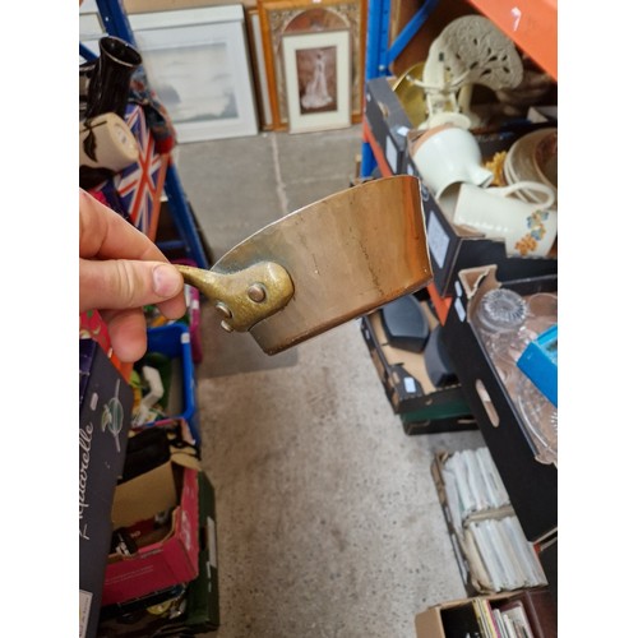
In terms of depth, which comes first from the camera: the red box at x=162, y=551 or the black cardboard box at x=502, y=403?
The black cardboard box.
What's the span of the white mug at x=511, y=216 along its longest direction?
0.171 m.
Can the hand, opened 0.08 m, get around the white mug at x=511, y=216? Answer yes or no.
No.
Does a 0.23 m opening suffice to grasp the ceramic ornament with tree design at x=466, y=69 across its width? Answer yes or no.
Yes.
I'd like the distance from the camera to the white mug at x=511, y=216.
1.059 m.
How far is it from the ceramic ornament with tree design at x=466, y=69 over to the white mug at x=511, y=216?
0.366 m.
